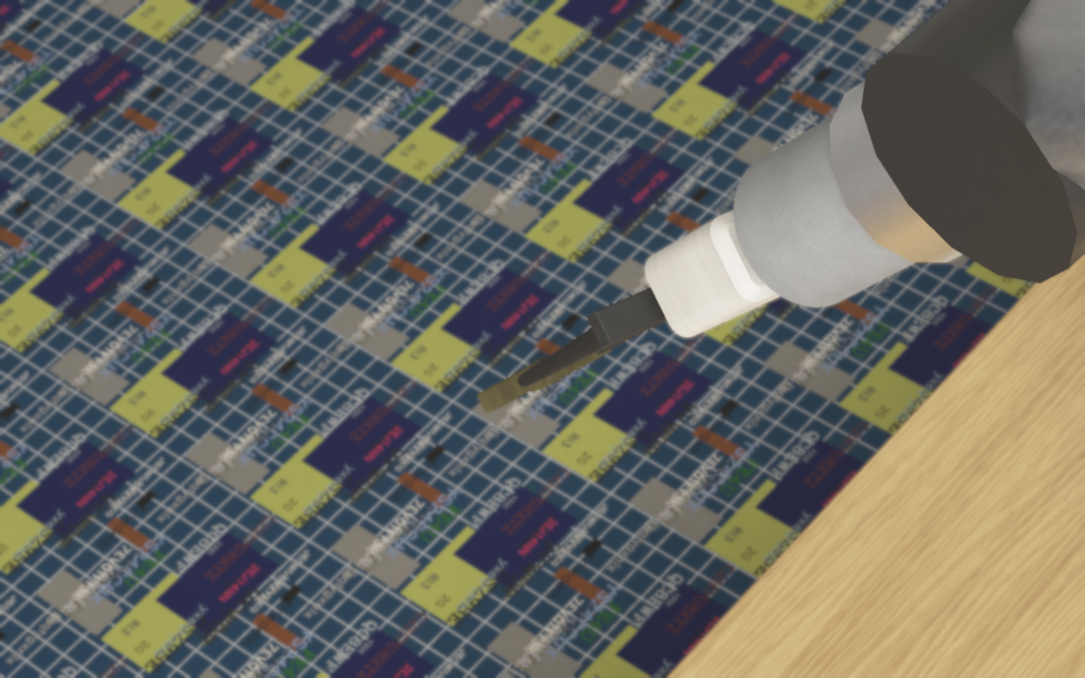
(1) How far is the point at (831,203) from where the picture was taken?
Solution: 93 cm
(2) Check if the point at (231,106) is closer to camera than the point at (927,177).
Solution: Nope
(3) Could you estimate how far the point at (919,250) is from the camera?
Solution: 92 cm
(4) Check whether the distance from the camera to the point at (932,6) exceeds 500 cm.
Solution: Nope
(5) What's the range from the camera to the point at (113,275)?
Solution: 258 cm
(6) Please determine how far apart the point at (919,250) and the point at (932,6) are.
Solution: 173 cm
